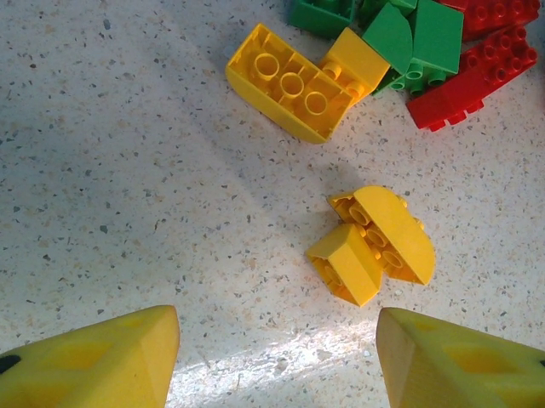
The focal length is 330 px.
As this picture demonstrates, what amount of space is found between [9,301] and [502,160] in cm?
30.6

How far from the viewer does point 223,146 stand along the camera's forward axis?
18.1 centimetres

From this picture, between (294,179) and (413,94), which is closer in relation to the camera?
(294,179)

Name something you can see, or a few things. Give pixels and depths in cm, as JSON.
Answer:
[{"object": "legos", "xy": [294, 80], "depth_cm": 17.4}, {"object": "desk", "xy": [128, 170], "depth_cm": 16.7}]

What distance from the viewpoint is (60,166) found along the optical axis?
0.159 metres

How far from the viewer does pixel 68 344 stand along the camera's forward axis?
0.069 m

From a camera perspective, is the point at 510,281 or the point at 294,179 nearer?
the point at 294,179

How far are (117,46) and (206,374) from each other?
0.176 meters

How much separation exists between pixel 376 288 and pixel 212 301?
0.278ft

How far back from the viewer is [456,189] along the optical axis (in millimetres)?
221

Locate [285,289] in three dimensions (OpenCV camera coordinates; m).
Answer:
(0.007, 0.048, 0.185)

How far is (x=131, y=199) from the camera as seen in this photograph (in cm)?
16.7

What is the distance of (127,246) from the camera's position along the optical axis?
16.5 centimetres

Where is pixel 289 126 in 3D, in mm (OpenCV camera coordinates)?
(9, -42, 179)

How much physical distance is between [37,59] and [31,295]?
0.113 metres

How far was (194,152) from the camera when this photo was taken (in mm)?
177

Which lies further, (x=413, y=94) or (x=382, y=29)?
(x=413, y=94)

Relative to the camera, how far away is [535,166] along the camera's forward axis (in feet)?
0.795
